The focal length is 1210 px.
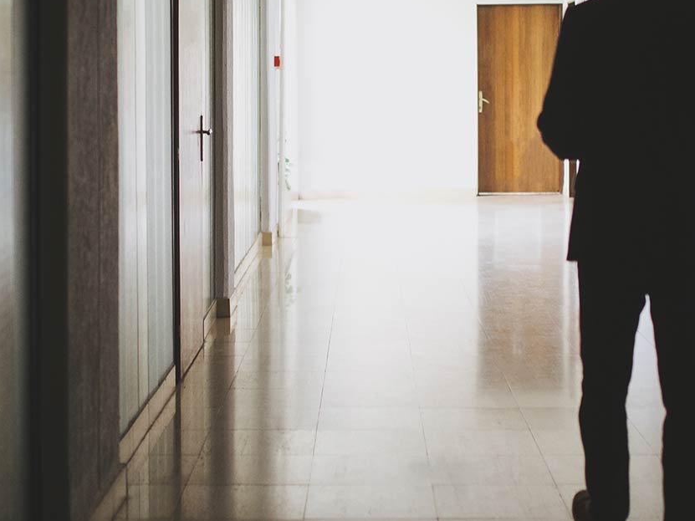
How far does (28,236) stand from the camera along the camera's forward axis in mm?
2864

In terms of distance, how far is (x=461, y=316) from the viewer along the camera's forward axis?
663cm

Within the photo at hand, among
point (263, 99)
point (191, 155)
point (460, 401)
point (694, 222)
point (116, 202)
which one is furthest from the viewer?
point (263, 99)

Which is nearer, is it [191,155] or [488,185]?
[191,155]

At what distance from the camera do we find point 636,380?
517 centimetres

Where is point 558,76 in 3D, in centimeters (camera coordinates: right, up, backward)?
(49, 43, -279)

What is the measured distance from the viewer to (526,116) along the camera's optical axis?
14386 mm

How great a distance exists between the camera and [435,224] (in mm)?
11405

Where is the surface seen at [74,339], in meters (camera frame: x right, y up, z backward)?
(-0.67, -0.19, -3.01)

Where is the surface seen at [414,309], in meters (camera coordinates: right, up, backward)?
(0.38, -0.27, -6.89)

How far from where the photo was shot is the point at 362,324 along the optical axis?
252 inches

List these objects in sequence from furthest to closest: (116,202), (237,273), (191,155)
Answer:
(237,273) > (191,155) > (116,202)

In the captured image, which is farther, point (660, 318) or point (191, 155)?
point (191, 155)

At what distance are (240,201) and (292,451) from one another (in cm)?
425

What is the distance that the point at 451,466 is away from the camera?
12.7 feet

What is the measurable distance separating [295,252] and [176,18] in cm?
440

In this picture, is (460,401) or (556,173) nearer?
(460,401)

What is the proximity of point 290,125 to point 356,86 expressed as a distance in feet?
4.02

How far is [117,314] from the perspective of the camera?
3.61m

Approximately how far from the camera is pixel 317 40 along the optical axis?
46.4 ft

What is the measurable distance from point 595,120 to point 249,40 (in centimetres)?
641

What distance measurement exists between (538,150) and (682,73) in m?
11.8

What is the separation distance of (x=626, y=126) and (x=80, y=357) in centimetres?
146
